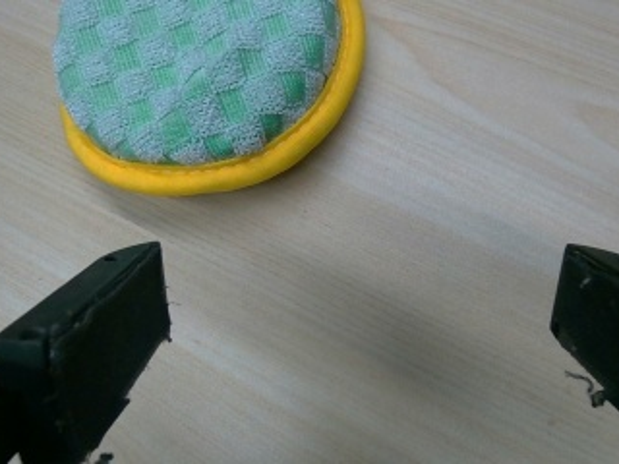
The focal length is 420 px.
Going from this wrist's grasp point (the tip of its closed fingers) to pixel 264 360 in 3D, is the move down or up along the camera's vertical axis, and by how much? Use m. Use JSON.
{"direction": "down", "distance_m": 0.037}

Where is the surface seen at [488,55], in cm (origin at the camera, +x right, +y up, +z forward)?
(7.2, 7.1, 16.5)

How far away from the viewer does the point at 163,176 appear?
5.61 inches

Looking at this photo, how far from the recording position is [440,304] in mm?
145

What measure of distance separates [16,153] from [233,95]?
10.5 cm

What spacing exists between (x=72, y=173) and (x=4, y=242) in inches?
1.47

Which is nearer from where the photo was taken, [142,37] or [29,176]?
[142,37]

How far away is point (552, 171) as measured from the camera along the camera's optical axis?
15.2 cm

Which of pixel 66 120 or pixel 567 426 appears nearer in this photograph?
pixel 567 426

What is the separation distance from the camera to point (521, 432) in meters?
0.134

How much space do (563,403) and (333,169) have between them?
0.112m

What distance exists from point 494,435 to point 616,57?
149mm

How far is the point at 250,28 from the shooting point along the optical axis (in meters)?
0.143

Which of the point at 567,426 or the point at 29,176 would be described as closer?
the point at 567,426

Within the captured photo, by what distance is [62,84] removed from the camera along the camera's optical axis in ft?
0.486

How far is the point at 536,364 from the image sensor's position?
0.138 metres

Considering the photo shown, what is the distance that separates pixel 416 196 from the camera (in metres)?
0.155

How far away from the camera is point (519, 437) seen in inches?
5.25

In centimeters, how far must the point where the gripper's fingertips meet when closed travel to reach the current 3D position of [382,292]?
4.1

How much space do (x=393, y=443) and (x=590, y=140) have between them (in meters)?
0.131

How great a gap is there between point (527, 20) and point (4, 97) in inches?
8.75

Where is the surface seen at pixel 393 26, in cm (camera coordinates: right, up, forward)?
(3.5, 8.5, 17.2)

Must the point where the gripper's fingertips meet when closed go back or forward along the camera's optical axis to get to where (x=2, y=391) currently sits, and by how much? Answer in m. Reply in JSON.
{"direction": "back", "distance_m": 0.054}

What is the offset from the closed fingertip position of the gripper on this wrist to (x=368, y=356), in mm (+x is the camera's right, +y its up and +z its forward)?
(8, -34, 32)

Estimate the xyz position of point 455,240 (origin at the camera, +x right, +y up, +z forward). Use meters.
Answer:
(0.053, -0.003, 0.150)
